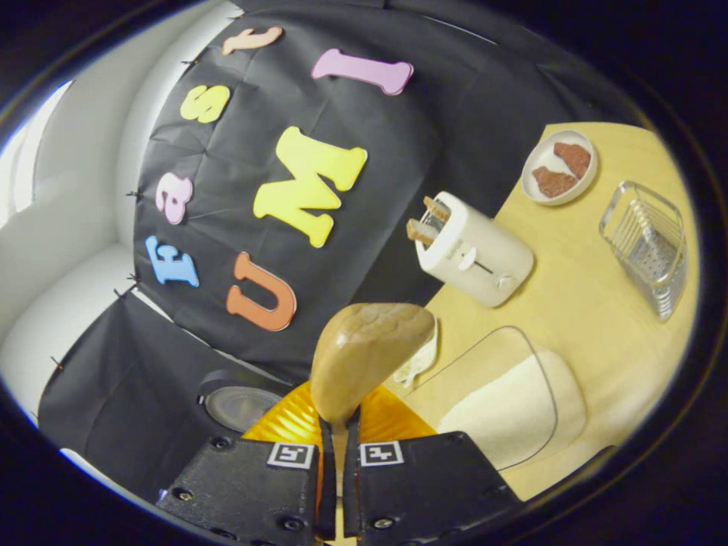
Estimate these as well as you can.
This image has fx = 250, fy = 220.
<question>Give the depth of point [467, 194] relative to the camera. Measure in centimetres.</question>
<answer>The camera is 61.7 cm from point [467, 194].</answer>
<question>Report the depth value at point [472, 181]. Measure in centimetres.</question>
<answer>I'd estimate 59.7 cm.</answer>
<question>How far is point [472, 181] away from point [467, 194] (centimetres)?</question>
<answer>I get 4.6 cm.</answer>
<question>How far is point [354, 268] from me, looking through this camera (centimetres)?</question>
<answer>Its depth is about 77.3 cm.</answer>
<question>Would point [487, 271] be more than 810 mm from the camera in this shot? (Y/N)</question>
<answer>N</answer>
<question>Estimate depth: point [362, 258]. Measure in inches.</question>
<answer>About 29.8 in.</answer>
